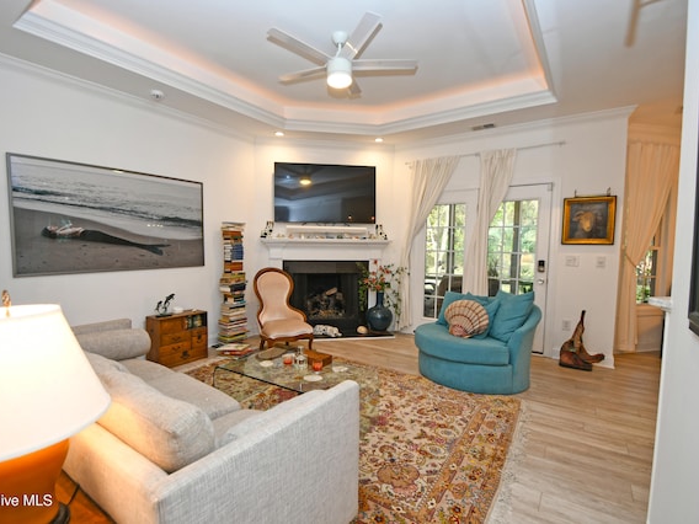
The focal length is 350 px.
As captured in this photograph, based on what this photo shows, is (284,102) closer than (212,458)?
No

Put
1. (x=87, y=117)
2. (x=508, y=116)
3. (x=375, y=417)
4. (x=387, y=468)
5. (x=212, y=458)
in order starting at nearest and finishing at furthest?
(x=212, y=458) → (x=387, y=468) → (x=375, y=417) → (x=87, y=117) → (x=508, y=116)

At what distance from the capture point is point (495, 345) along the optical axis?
314 cm

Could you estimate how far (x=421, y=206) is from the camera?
16.8 feet

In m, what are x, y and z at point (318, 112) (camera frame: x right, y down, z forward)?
(-0.42, -1.98, 4.61)

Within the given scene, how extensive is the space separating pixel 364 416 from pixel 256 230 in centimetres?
322

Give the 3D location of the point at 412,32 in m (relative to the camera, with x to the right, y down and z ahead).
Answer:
(0.53, -1.95, 2.98)

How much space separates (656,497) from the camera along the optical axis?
62.6 inches

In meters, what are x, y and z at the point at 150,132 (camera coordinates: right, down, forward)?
(-2.20, -1.44, 3.76)

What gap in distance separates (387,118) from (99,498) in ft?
15.5

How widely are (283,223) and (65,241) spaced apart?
2602mm

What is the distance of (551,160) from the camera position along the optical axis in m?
4.32

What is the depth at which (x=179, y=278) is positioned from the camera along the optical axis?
13.4ft

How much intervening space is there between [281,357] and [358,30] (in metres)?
2.61

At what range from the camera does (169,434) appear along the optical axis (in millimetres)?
1030

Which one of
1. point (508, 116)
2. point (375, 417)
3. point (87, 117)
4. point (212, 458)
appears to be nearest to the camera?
point (212, 458)

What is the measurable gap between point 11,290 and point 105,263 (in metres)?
0.74

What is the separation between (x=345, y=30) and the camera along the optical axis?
295 centimetres

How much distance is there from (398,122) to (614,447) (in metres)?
3.94

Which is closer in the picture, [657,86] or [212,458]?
[212,458]

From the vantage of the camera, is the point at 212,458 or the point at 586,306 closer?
the point at 212,458

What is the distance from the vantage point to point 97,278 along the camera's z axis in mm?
3365

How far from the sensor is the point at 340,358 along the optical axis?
4003 mm
